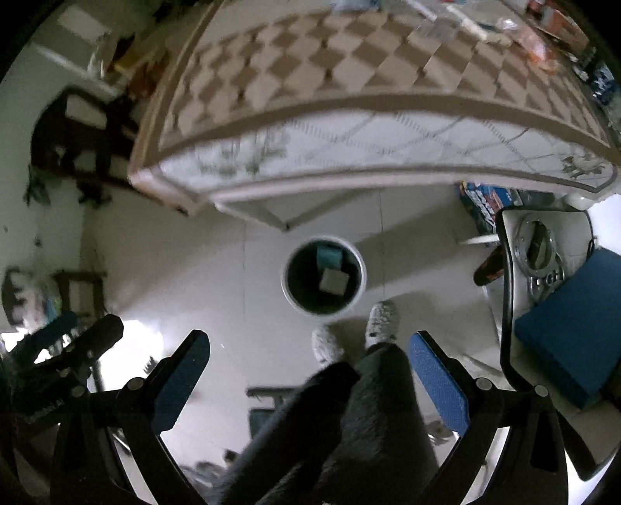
Quick one: the spot at pixel x=331, y=195 or the spot at pixel x=328, y=358, which is farther out from the camera?

spot at pixel x=331, y=195

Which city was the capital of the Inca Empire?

Cusco was the capital of the Inca Empire.

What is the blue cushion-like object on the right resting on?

It is resting on a chair with a light seat and a dark frame.

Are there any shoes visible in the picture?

Yes, a pair of light-coloured shoes is visible.

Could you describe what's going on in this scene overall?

The view looks down at a pale tiled floor where someone in dark trousers and light shoes is near a table covered with a patterned cloth. A round bin sits on the floor in front of them, and there are chairs and assorted clutter around the edges. Two dark gripper fingers with blue pads reach in from the bottom of the picture.

Am I right that the checkered table at x=349, y=58 is closer to the camera than the spot at pixel x=261, y=187, or not? Return a boolean.

true

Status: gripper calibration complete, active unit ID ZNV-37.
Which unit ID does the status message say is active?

The active unit ID is ZNV-37.

How far away does the spot at pixel x=346, y=89 sit from the point where this was shot in cm?

22.5

Quick one: the spot at pixel x=252, y=243 or the spot at pixel x=337, y=141, which is farther out from the camera?

spot at pixel x=252, y=243

